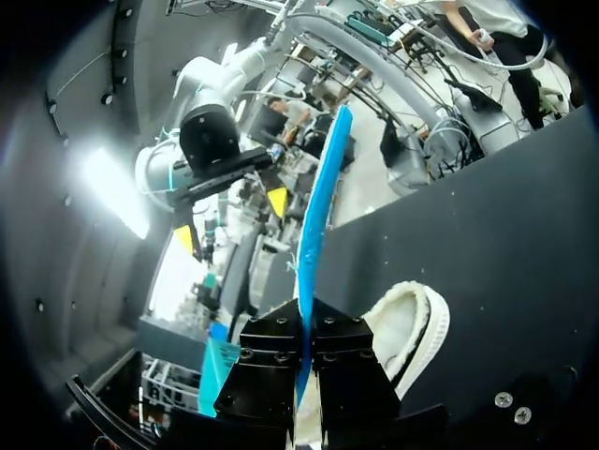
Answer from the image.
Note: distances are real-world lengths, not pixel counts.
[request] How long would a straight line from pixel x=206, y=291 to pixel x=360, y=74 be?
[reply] about 5.10 m
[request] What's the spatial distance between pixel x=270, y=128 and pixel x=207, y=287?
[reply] about 4.07 m
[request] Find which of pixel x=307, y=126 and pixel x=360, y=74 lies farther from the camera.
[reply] pixel x=307, y=126
